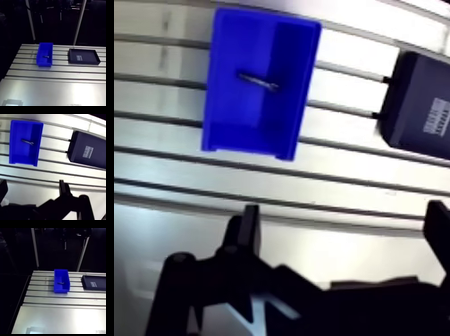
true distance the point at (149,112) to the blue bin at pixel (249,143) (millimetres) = 136
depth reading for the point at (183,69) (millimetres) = 388
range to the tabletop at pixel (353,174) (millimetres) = 474
